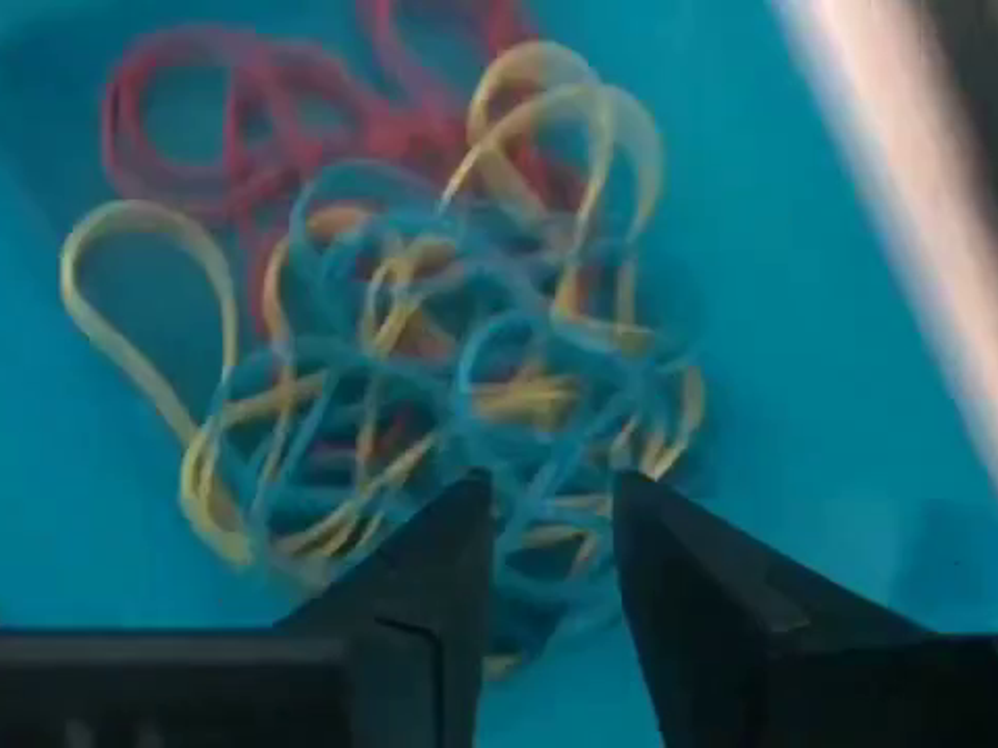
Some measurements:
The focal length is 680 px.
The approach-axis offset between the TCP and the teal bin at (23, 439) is 2.5 centimetres.
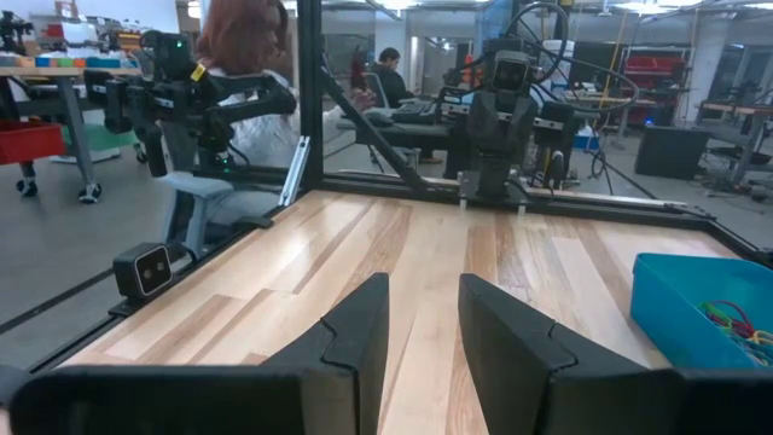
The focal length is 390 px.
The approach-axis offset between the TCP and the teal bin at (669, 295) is 21.2 centimetres.
